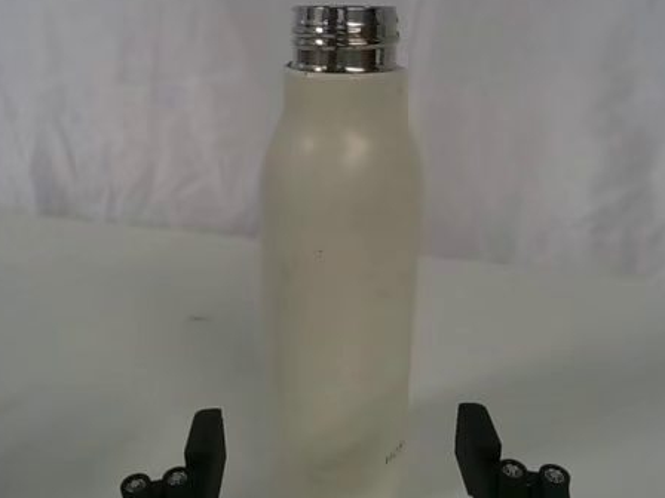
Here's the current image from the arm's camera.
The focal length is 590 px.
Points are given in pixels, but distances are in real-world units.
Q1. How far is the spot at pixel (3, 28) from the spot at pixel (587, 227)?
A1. 66.0 cm or so.

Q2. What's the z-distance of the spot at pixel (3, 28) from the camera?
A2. About 63.2 cm.

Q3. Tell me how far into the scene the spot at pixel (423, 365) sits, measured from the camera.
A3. Its depth is about 40.4 cm.

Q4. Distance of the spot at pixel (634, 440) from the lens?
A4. Close to 33.3 cm.

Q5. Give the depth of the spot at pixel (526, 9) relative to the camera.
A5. Depth: 51.8 cm.

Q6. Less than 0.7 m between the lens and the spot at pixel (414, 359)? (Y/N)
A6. Y

